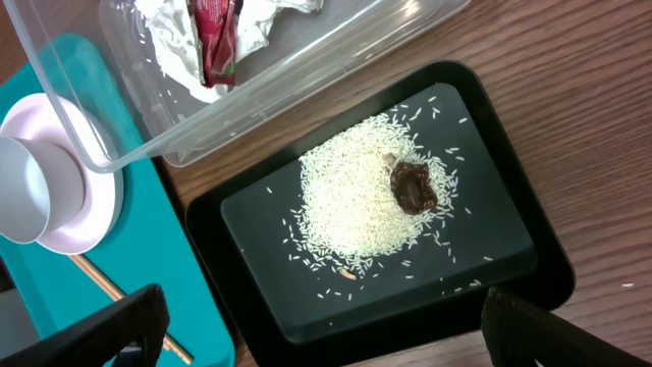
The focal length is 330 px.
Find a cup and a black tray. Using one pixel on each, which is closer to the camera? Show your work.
Cup: at (57, 187), depth ≈ 35.2 cm
Black tray: at (399, 315), depth ≈ 29.7 cm
Depths: 29.7 < 35.2
Answer: black tray
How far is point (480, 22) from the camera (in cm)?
24.1
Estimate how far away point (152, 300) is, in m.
0.087
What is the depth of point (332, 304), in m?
0.317
